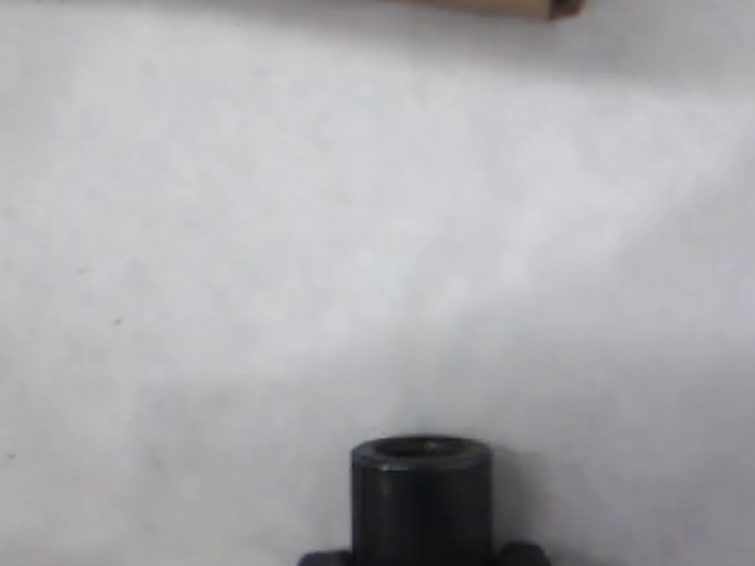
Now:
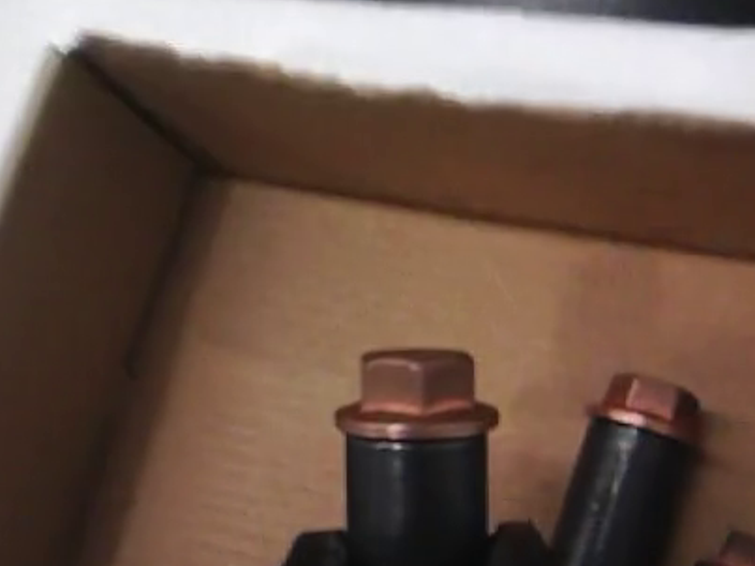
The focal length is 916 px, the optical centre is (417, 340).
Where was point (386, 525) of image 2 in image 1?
moved
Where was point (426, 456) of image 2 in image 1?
moved
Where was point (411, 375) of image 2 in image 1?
moved
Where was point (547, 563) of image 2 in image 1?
on the gripper
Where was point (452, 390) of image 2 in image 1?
moved
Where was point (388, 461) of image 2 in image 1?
moved
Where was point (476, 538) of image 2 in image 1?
on the gripper
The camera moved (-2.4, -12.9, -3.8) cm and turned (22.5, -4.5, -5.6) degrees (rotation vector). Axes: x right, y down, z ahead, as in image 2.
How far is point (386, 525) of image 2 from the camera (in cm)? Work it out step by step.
In image 1: it moved, so can't triangulate
Depth ≈ 10.8 cm
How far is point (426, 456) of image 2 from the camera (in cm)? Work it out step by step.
In image 1: it moved, so can't triangulate
Depth ≈ 10.7 cm
